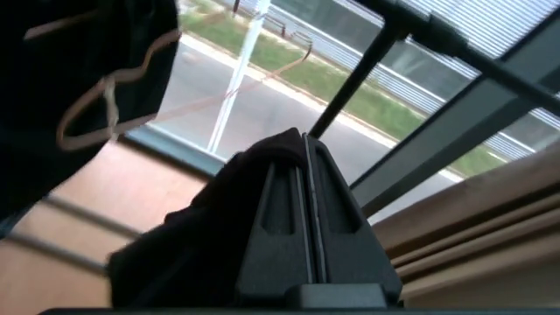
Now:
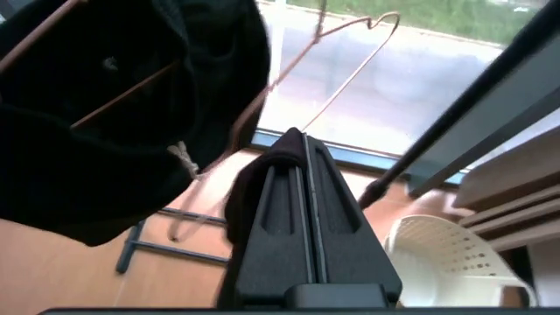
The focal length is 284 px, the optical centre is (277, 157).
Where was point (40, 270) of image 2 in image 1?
out of view
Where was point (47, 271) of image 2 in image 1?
out of view
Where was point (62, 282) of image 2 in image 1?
out of view
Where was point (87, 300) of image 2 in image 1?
out of view
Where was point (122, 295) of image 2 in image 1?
out of view
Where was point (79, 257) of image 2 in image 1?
out of view
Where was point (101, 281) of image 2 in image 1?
out of view
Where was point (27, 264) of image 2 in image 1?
out of view
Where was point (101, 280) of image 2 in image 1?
out of view
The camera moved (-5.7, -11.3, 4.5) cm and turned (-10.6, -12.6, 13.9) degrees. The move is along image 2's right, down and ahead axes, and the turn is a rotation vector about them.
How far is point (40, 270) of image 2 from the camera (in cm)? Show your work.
Same point in image 1: out of view, so can't triangulate
Depth by eye ≈ 108.2 cm
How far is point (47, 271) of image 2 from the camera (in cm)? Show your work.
Same point in image 1: out of view, so can't triangulate
Depth by eye ≈ 108.3 cm
